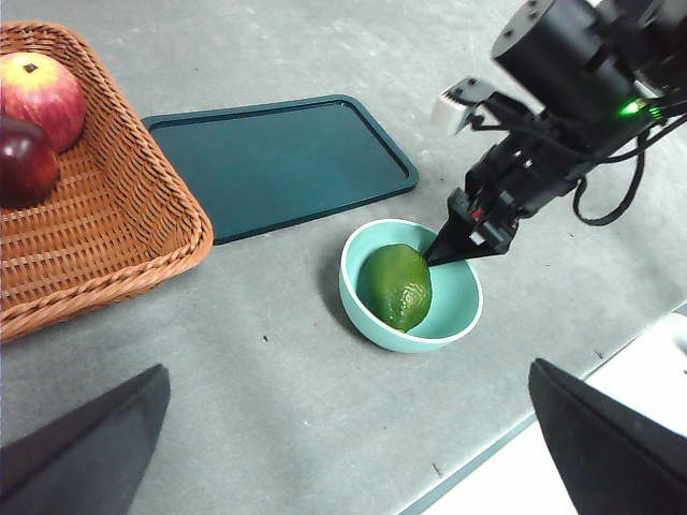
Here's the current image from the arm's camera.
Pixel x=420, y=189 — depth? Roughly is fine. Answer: 55 cm.
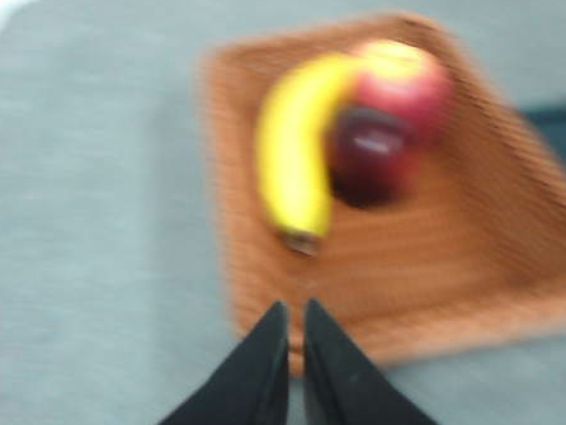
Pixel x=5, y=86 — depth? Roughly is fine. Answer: 57 cm.
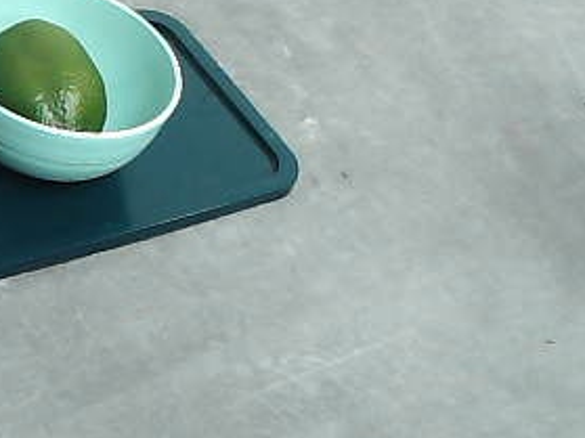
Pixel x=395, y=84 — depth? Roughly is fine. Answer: 68 cm.
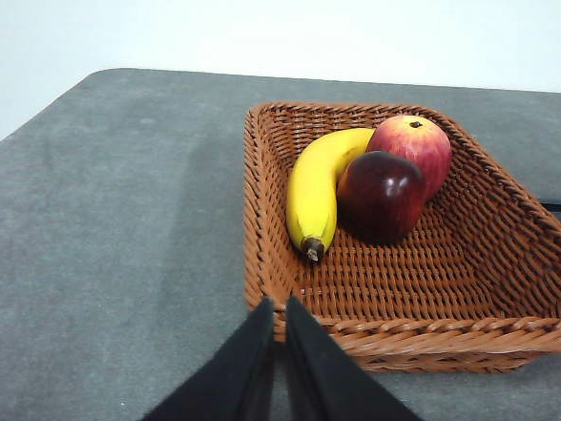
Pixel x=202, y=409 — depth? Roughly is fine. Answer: 7 cm.
